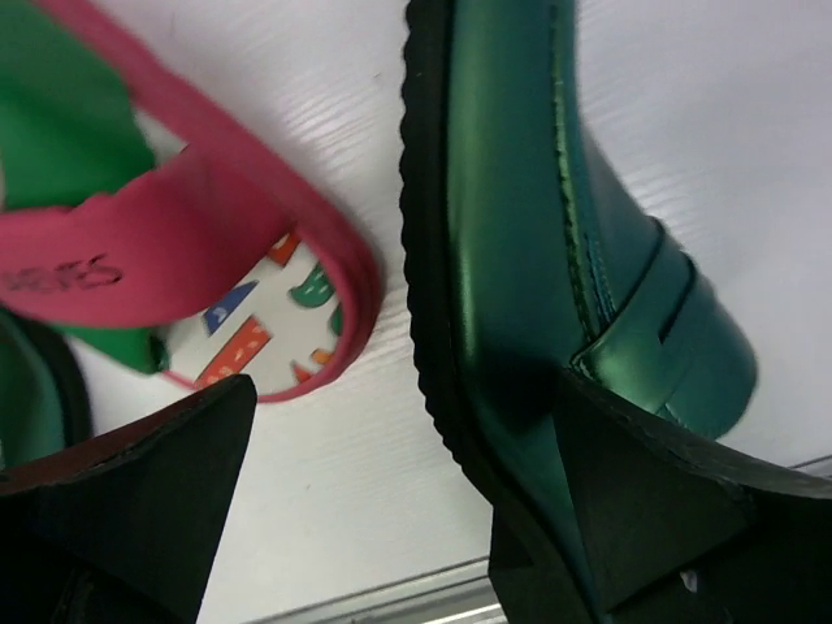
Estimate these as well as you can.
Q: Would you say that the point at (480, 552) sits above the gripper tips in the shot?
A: No.
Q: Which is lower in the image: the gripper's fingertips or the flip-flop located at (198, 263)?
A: In the image, the gripper's fingertips appear lower than the flip-flop located at (198, 263).
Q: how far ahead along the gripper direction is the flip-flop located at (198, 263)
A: The flip-flop located at (198, 263): 2.8 cm.
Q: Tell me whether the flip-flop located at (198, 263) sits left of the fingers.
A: Yes
